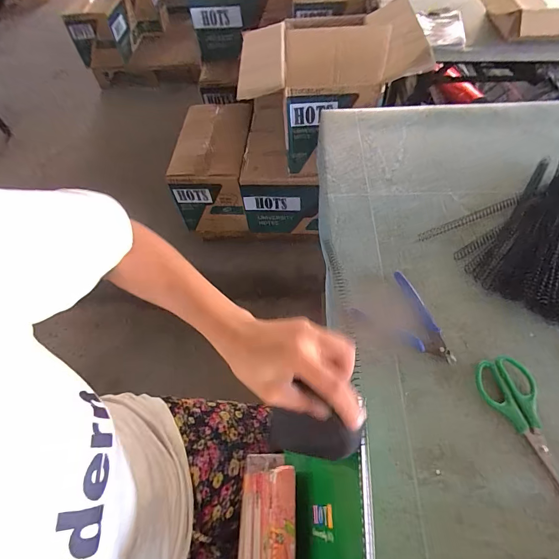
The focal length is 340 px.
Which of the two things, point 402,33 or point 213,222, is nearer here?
point 402,33

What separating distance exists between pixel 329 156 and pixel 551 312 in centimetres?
39.9

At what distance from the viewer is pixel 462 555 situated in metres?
0.289

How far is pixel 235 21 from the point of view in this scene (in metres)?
1.682

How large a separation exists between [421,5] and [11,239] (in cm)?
161.7

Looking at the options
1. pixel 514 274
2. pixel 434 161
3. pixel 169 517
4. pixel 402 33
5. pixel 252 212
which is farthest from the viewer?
pixel 252 212

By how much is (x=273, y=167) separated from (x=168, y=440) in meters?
0.996

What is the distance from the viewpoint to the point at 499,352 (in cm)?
38.1

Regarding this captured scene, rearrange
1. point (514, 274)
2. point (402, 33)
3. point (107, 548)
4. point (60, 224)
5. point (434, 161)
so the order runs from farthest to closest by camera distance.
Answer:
point (402, 33)
point (434, 161)
point (514, 274)
point (60, 224)
point (107, 548)

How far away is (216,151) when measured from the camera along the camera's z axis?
1.326 m

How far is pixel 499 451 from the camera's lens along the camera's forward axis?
0.327 meters

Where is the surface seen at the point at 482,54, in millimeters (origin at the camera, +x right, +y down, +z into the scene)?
(628, -698, 1037)

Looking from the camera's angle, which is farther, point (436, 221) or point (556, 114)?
point (556, 114)

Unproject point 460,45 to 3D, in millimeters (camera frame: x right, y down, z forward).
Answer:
(545, -702, 1007)

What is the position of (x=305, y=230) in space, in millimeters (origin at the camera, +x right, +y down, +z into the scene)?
(110, -200, 1399)

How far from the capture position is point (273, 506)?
36.4 cm

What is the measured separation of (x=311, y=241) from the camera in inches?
61.83

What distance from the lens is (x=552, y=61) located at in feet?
3.560

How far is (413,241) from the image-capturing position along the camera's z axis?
473 mm

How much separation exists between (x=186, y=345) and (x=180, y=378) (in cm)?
5.6

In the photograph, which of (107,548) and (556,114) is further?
(556,114)

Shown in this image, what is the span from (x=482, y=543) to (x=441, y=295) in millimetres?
252

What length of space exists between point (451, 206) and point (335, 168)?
19.6cm
